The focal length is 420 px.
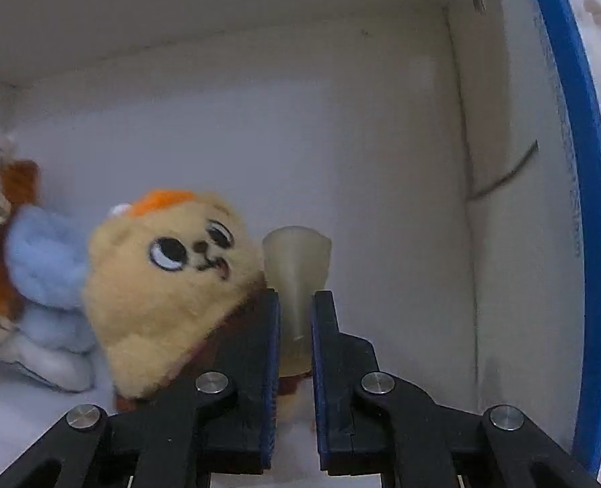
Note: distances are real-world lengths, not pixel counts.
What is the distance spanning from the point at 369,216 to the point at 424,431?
0.450ft

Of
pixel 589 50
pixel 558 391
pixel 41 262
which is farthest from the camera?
pixel 589 50

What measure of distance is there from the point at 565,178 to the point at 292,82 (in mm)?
162

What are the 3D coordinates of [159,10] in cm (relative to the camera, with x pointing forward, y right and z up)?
(19.5, -7.9, 12.9)

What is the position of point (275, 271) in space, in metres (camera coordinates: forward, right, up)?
(0.134, -0.008, -0.009)

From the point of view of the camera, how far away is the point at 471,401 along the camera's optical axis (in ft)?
0.581

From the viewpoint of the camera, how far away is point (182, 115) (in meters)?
0.222

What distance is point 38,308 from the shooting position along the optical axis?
0.194 metres

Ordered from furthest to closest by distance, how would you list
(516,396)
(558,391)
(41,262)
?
(41,262)
(516,396)
(558,391)

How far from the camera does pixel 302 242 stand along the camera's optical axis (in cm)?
13.3

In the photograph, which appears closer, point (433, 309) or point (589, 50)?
point (433, 309)

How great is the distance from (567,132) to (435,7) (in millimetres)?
155

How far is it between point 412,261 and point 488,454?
132mm

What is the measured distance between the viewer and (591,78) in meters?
0.068

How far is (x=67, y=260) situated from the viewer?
0.605ft

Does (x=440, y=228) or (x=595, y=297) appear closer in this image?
(x=595, y=297)

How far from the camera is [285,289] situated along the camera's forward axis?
0.132 m

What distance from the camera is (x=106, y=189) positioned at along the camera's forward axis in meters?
0.229

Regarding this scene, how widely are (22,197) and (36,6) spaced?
11.3cm

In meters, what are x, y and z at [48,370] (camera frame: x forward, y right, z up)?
(0.196, -0.142, -0.075)

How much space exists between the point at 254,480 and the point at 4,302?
161 millimetres

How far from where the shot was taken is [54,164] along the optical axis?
0.243 meters

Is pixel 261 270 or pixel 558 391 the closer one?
pixel 558 391
